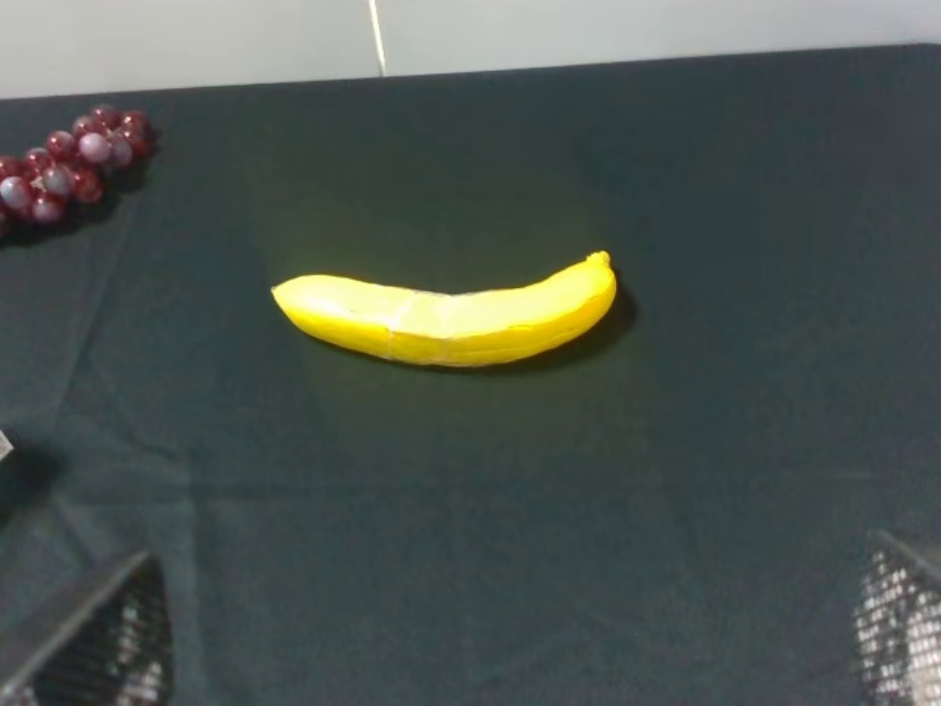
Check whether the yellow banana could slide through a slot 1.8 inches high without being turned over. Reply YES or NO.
YES
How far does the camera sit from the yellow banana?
18.0 inches
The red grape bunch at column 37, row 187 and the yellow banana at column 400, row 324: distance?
10.4 inches
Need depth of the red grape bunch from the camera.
21.8 inches
